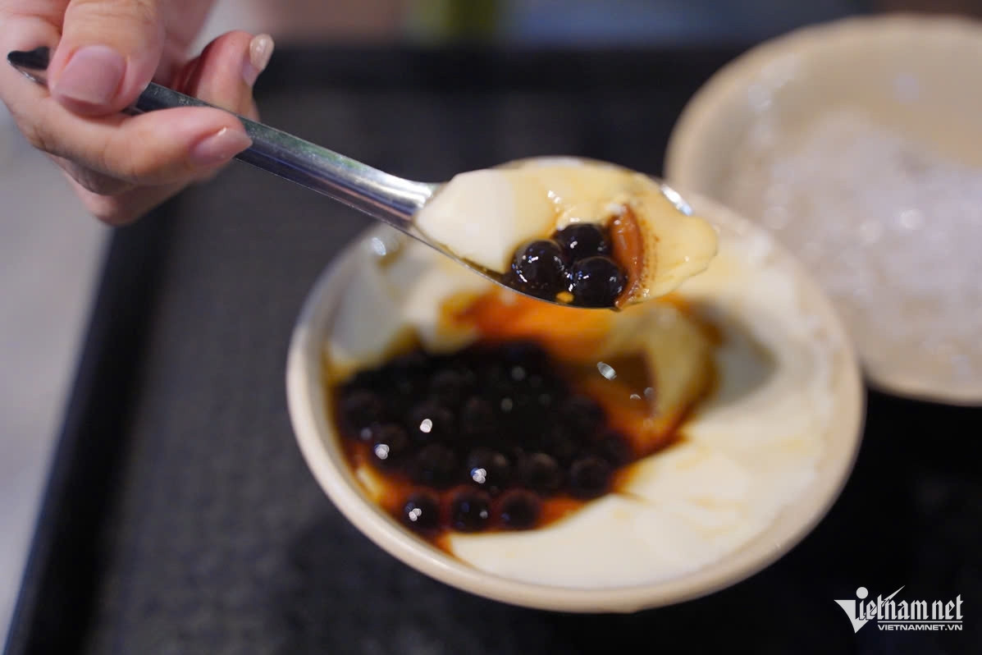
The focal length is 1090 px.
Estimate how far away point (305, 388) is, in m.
0.250
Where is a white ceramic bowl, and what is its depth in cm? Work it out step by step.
Location: (542, 595)
Edge pixels: (299, 442), (845, 478)
Apparent span = √((845 − 299)² + (478 − 442)²) = 547 px
Real span ≈ 11.8 cm
Depth = focal length × real span ÷ apparent span = 1090 × 11.8 ÷ 547 = 23.5 cm
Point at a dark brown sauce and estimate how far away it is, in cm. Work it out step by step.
Location: (501, 421)
Edge pixels: (344, 451), (710, 380)
Apparent span = √((710 − 344)² + (451 − 380)²) = 373 px
Real span ≈ 8.7 cm
Depth = focal length × real span ÷ apparent span = 1090 × 8.7 ÷ 373 = 25.4 cm
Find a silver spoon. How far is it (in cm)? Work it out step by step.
Location: (307, 165)
Edge pixels: (6, 57), (689, 209)
Apparent span = √((689 − 6)² + (209 − 57)²) = 700 px
Real span ≈ 15.0 cm
Depth = focal length × real span ÷ apparent span = 1090 × 15.0 ÷ 700 = 23.4 cm
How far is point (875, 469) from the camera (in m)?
0.290
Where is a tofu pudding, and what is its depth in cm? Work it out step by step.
Location: (584, 414)
Edge pixels: (325, 405), (856, 421)
Apparent span = √((856 − 325)² + (421 − 405)²) = 531 px
Real span ≈ 12.5 cm
Depth = focal length × real span ÷ apparent span = 1090 × 12.5 ÷ 531 = 25.7 cm
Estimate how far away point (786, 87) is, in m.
0.346
